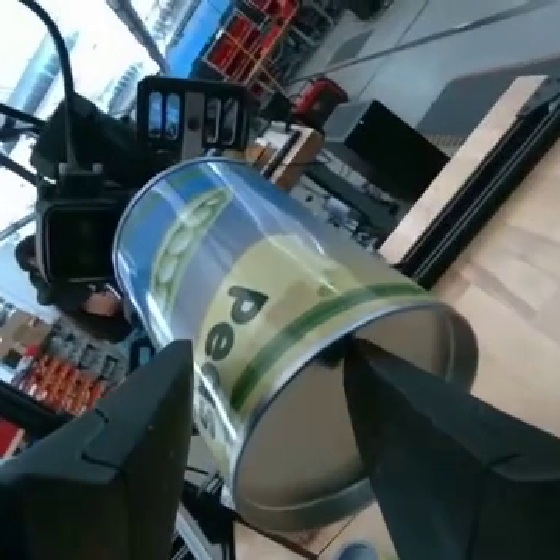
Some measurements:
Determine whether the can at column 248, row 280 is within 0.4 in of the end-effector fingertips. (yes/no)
No.
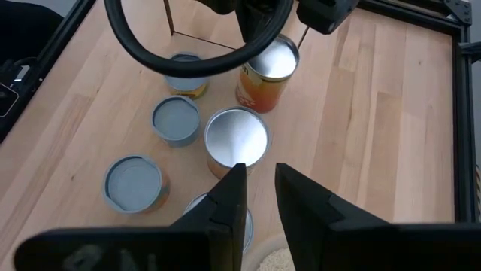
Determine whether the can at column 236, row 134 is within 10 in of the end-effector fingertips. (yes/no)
Yes.
